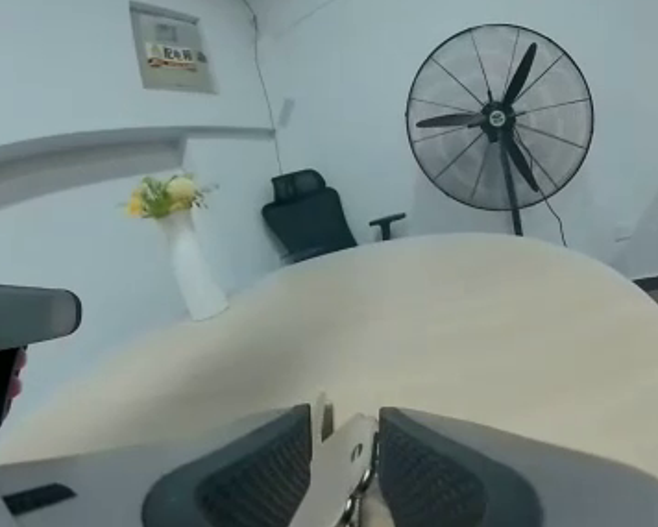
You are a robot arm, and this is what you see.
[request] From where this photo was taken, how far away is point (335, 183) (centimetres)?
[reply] 181.5 centimetres.
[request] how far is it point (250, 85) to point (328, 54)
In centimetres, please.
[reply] 53.7 centimetres.
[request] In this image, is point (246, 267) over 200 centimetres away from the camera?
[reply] Nope.
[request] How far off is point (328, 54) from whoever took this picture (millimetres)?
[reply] 1536 millimetres.
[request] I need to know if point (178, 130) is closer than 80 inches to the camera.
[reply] Yep.
